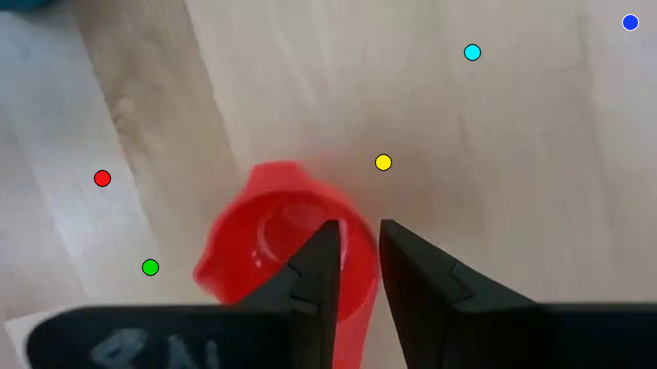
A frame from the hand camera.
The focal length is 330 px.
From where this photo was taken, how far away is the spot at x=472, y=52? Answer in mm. 115 millimeters
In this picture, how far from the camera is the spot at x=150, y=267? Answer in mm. 136 millimeters
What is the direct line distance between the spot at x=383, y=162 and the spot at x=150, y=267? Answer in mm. 103 millimeters
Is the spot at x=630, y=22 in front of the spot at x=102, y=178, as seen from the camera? yep
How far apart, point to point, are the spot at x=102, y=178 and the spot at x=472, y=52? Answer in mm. 149 millimeters
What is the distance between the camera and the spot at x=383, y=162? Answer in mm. 122 millimeters
